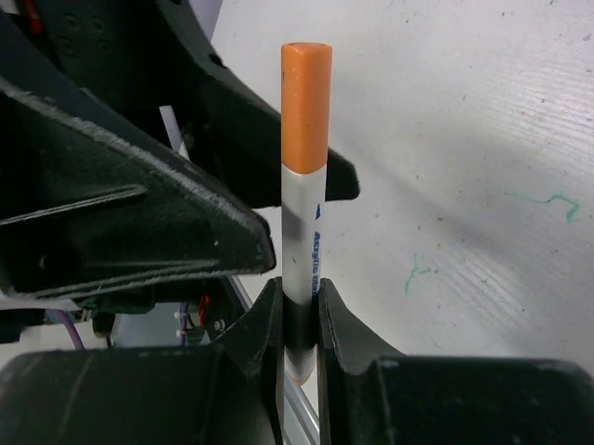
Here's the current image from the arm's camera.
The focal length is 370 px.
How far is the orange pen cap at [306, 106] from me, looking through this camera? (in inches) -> Looking through the camera, the orange pen cap at [306, 106] is about 3.4 inches away.
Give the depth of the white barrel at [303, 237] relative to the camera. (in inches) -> The white barrel at [303, 237] has a depth from the camera of 4.1 inches.
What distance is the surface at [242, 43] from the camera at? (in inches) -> From where the picture was taken, the surface at [242, 43] is about 18.3 inches away.
